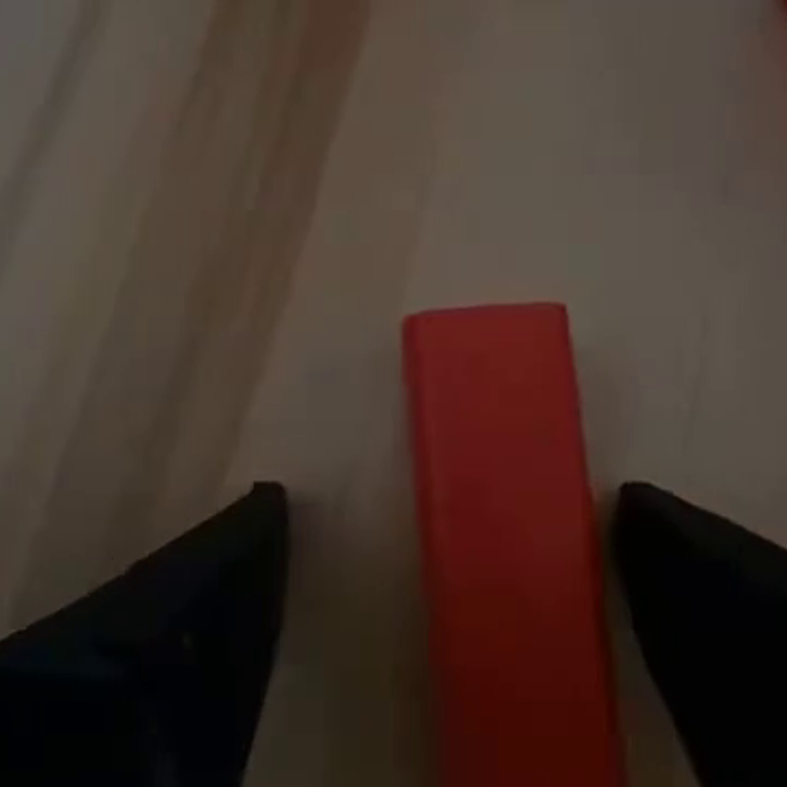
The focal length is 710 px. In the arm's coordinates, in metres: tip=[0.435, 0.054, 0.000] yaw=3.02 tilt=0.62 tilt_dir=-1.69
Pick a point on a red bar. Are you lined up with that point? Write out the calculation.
Red bar: pixel (503, 525)
Where the gripper would land if it went straight down: (463, 523)
Offset right in the image ≈ 0.002 m
Offset up in the image ≈ -0.003 m
Image right, in the arm's axes = (cos(yaw), sin(yaw)) = (cos(3.02), sin(3.02)) = (-0.993, 0.121)
Image up, in the arm's axes = (-sin(yaw), cos(yaw)) = (-0.121, -0.993)
Move = offset right * image right + offset up * image up = 0.002 * (-0.993, 0.121) + (-0.003) * (-0.121, -0.993) = (-0.002, 0.003) m
Target = tip + move = (0.435, 0.054) + (-0.002, 0.003) = (0.433, 0.057) m
Distance to move = sqrt((-0.002)^2 + 0.003^2) = 0.004 m
Lined up (within 0.02 m)? 0.004 < 0.02, so yes
